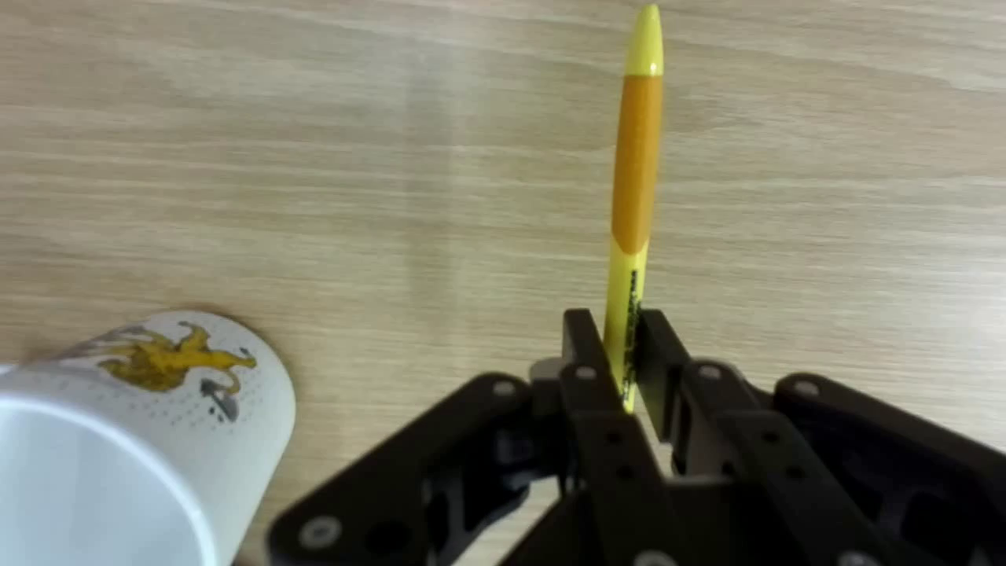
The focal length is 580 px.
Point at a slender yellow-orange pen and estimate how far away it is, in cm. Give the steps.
Location: (637, 150)
Endpoints: (612, 205), (652, 208)
Size in the image = sqrt((652 - 612)**2 + (208 - 205)**2) = 40 px
Actual size ~ 1.0 cm
Distance from the camera = focal length * actual size / size in the image = 580 * 1.0 / 40 = 14.5 cm
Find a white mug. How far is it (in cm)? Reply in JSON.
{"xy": [148, 419], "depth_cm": 15.3}
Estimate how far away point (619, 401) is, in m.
0.118
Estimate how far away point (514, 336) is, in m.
0.228
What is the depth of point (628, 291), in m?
0.153
